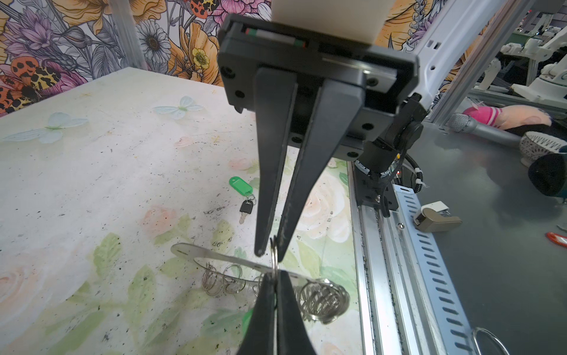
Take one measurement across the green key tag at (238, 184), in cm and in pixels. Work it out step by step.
True span: about 4.9 cm
Endpoints: (230, 178), (251, 194)
Apparent span = sqrt((251 - 230)^2 + (194 - 178)^2) = 26 px
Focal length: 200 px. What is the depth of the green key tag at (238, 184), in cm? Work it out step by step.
Depth = focal length * true span / apparent span = 200 * 4.9 / 26 = 37.7 cm
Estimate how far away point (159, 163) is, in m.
0.366
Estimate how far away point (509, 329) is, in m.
0.238
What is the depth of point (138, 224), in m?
0.279
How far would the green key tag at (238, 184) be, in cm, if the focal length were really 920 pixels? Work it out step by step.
Depth = focal length * true span / apparent span = 920 * 4.9 / 26 = 173.4 cm
